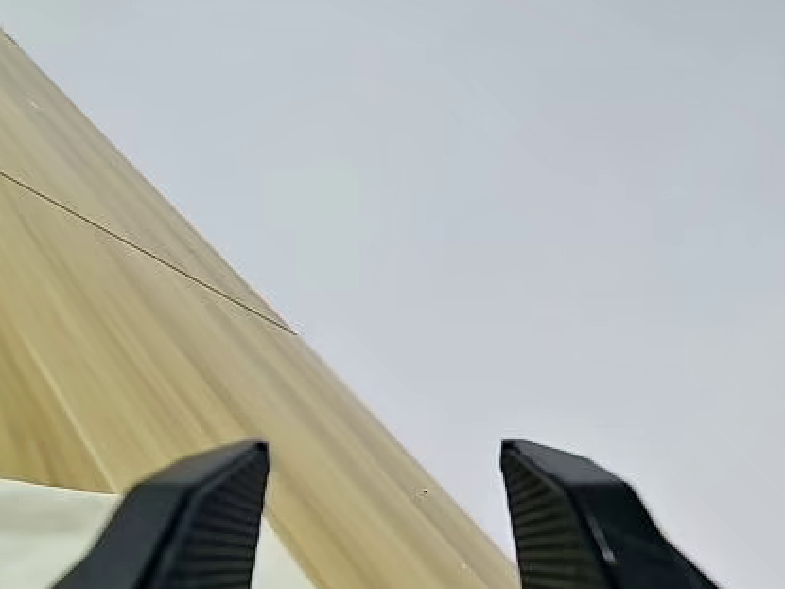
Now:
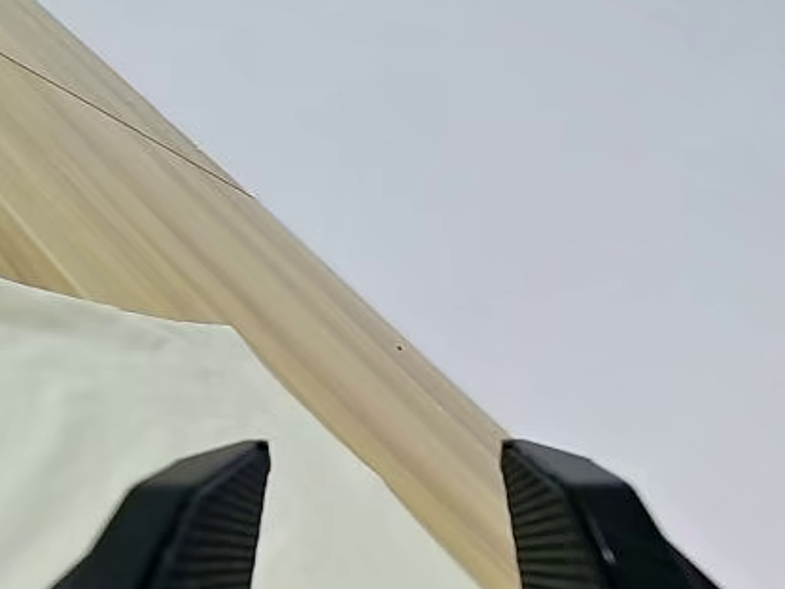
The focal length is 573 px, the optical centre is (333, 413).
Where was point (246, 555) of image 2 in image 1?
on the gripper
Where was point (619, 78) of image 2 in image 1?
[658, 274]
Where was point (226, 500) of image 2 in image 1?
on the gripper
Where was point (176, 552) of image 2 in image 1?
on the gripper
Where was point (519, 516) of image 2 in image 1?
on the gripper
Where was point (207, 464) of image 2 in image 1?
on the gripper
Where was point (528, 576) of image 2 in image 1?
on the gripper
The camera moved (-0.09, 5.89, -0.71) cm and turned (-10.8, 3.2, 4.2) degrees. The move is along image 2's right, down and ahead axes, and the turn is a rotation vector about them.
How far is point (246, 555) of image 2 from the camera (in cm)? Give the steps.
In image 1: it moves with the camera, so can't triangulate
Depth ~ 8.9 cm
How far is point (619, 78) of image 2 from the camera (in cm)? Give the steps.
In image 1: (658, 274)
Lens distortion: small
Without the rotation = (658, 274) rotated by (10.8, -3.2, -4.2) degrees = (622, 135)
Disparity in y = 135 - 78 = 57 px
Pixels from centre = 135 - 413 = -278 px
Depth = (focal length * move down - pixels from centre * move ahead) / disparity = (573 * 5.89 - (-278) * (-0.71)) / 57 = (3374.97 - 197.38) / 57 = 3177.59 / 57 = 55.7 cm
